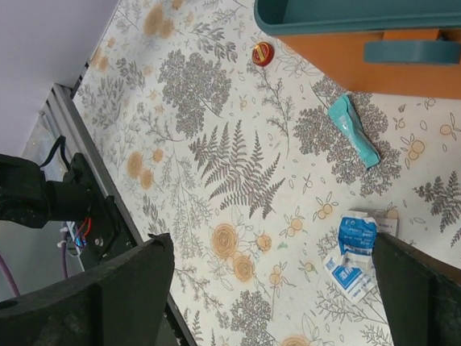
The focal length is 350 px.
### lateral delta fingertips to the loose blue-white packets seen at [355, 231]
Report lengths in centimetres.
6.9 cm to the right, more or less.

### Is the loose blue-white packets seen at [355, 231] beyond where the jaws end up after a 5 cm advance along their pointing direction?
Yes.

